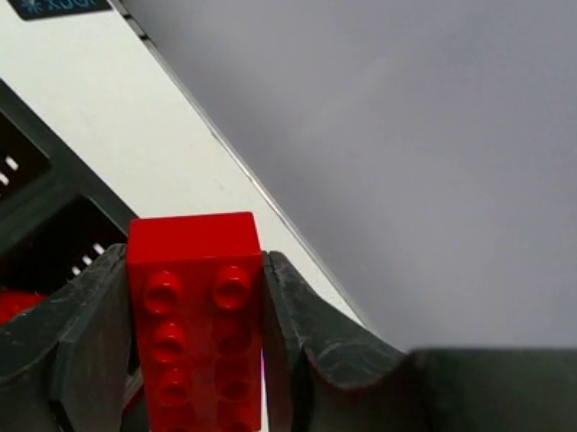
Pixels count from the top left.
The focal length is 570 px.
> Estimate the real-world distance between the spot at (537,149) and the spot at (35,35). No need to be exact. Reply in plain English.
It's about 420 mm.
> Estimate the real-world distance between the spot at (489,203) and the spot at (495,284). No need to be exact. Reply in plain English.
It's about 76 mm.
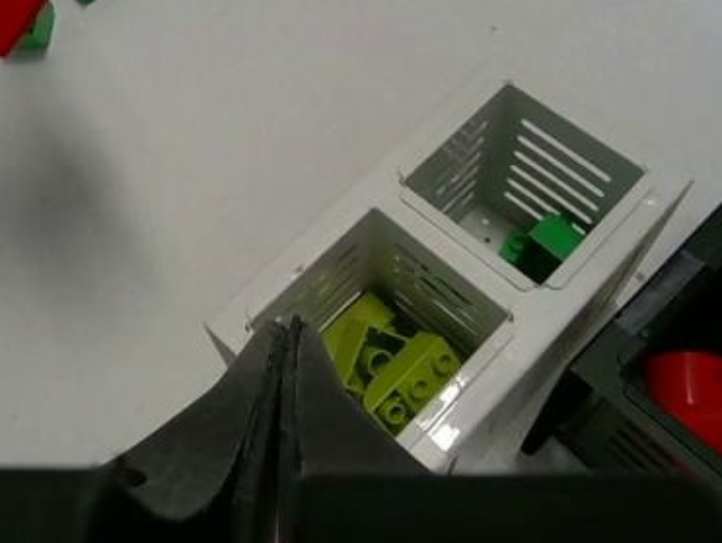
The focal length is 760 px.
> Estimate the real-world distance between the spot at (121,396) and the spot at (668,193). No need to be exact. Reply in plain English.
It's about 304 mm.
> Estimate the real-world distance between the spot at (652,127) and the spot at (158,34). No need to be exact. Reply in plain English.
It's about 352 mm.
